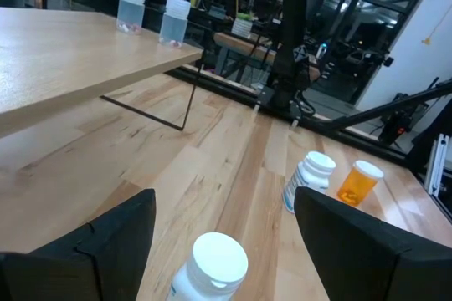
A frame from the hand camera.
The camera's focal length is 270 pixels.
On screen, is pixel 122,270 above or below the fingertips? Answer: below
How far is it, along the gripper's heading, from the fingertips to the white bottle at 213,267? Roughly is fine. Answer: 4 centimetres
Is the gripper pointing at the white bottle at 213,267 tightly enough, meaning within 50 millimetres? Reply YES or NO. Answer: NO
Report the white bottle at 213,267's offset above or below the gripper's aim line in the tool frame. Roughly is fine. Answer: down by 7 centimetres
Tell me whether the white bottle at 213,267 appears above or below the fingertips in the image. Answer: below
